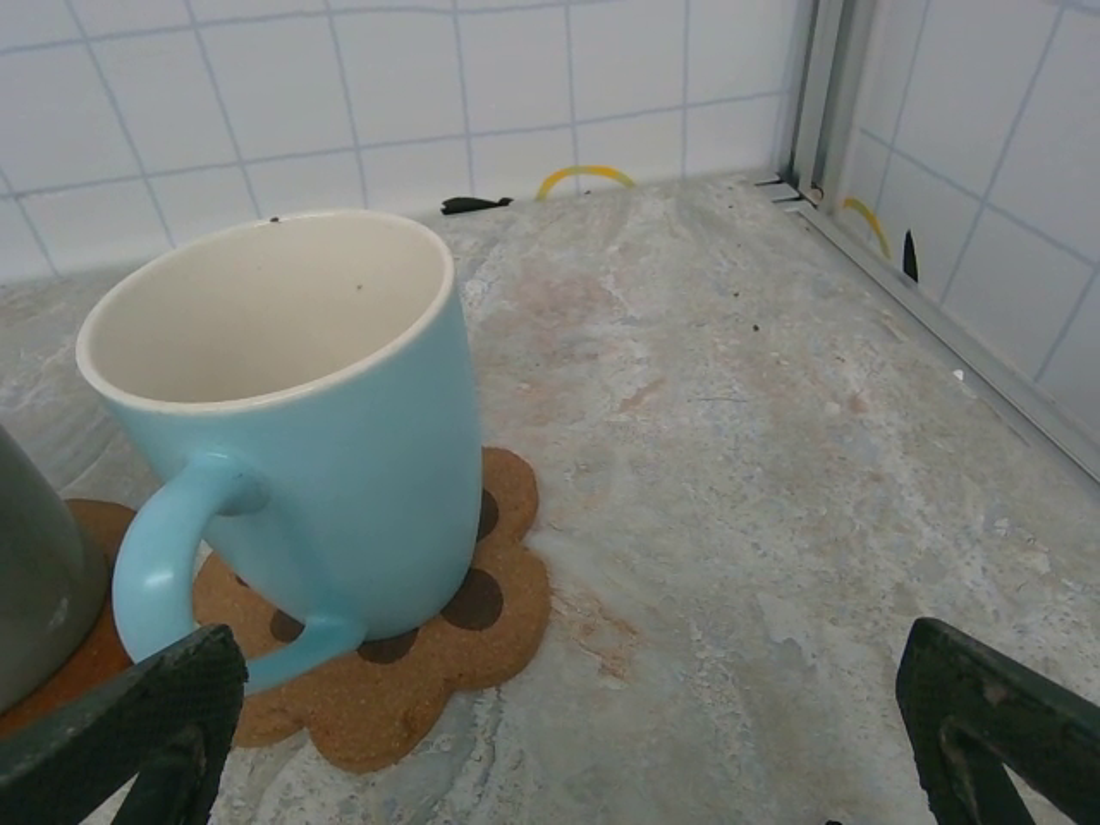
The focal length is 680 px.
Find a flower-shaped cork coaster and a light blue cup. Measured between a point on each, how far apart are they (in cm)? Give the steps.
Flower-shaped cork coaster: pixel (413, 662), depth: about 19.3 cm
Light blue cup: pixel (301, 430), depth: about 12.7 cm
Offset in the image plane: about 6.9 cm
Depth offset = 19.3 - 12.7 = 6.6 cm
Straight-line distance = sqrt(offset in the image plane^2 + depth offset^2) = sqrt(6.9^2 + 6.6^2) = 9.5 cm
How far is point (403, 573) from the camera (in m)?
0.171
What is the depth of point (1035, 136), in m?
0.314
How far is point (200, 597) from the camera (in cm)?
21.6
